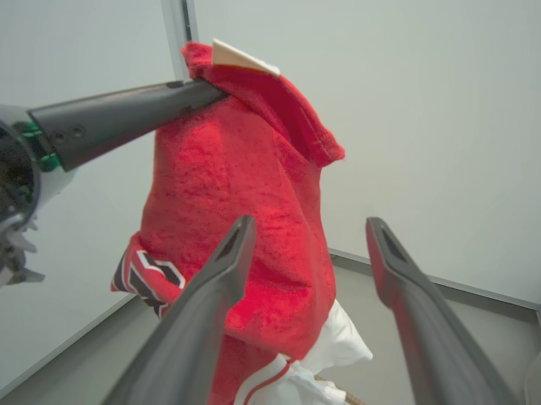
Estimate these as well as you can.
the spot at 250,333 z-depth:
4.9 inches
measured depth of the spot at 196,369:
2.5 inches
the spot at 200,251 depth (from camera):
5.5 inches
estimated depth of the spot at 470,25:
17.6 inches
lens-to-spot at 488,262 distance:
23.2 inches
depth to the spot at 509,140:
19.0 inches
the spot at 311,287 observed depth:
5.2 inches
